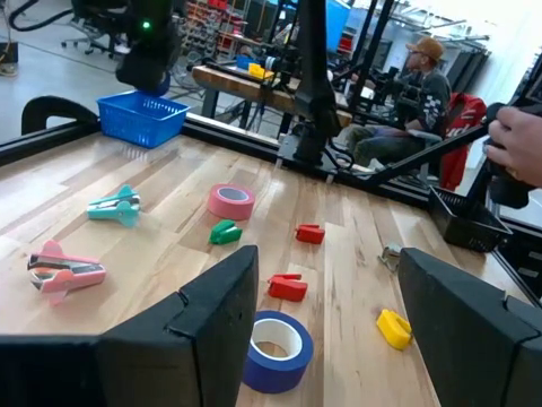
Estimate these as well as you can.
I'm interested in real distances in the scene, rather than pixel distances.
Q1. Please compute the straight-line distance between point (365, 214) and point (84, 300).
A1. About 490 mm

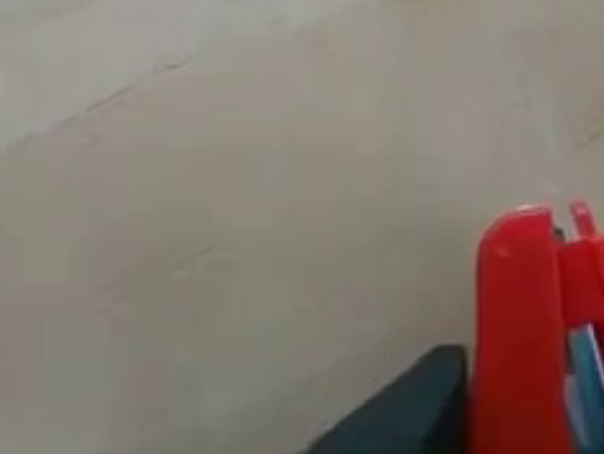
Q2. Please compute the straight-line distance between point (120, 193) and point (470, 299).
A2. About 45 mm

